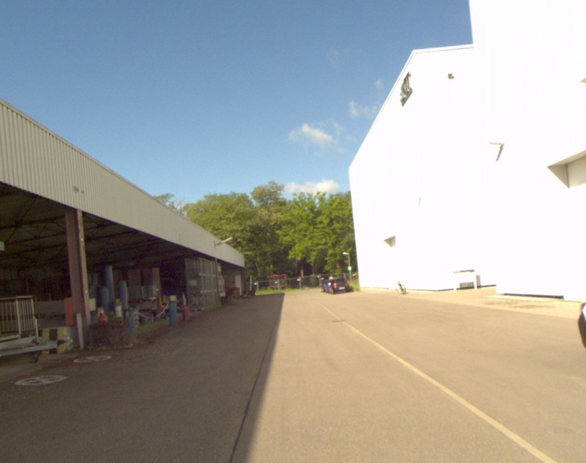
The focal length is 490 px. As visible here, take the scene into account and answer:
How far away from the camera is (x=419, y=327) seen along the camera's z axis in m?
14.0

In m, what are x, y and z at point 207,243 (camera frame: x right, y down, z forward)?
(-6.15, 0.99, 34.68)

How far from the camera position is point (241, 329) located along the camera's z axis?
685 inches

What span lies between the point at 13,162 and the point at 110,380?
5.10 metres

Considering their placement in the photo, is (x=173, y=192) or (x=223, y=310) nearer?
(x=223, y=310)

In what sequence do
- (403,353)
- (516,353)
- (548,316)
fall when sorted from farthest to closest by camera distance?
(548,316), (403,353), (516,353)

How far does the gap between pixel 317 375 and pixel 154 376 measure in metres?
3.23

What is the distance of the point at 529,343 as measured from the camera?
9.62 m

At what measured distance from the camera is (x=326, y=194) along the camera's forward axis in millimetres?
81277

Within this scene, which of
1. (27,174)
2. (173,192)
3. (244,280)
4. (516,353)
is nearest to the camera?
(516,353)

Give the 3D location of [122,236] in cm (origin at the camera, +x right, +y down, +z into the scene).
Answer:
(-1001, 34, 2848)

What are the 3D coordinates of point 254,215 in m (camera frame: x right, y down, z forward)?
(-6.42, -2.25, 79.58)

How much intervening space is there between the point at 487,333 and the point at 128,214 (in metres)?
12.6

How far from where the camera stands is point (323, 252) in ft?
260

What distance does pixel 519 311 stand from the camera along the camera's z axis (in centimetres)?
1499

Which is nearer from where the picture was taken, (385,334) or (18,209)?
(385,334)

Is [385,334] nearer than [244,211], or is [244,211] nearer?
[385,334]

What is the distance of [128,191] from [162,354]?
7936 mm

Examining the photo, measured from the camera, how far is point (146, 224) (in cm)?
1985

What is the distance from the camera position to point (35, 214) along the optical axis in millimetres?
20071

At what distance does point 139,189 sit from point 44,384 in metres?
11.5

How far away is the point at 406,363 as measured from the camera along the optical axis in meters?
8.90

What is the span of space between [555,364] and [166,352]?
897 centimetres
